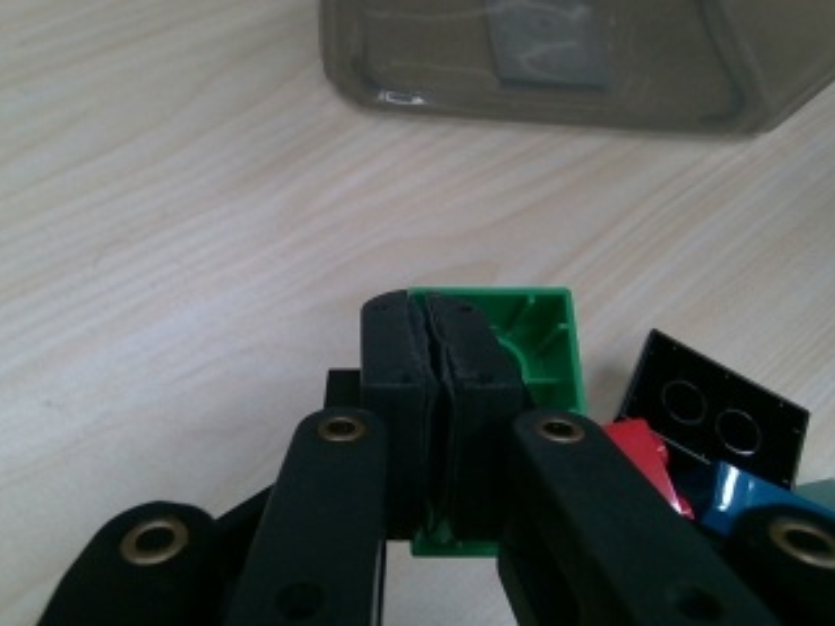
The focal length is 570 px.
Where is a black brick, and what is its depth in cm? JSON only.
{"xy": [713, 408], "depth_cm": 16.1}
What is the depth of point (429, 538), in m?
0.088
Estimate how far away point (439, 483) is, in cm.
8.5
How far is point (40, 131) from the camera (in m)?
0.208
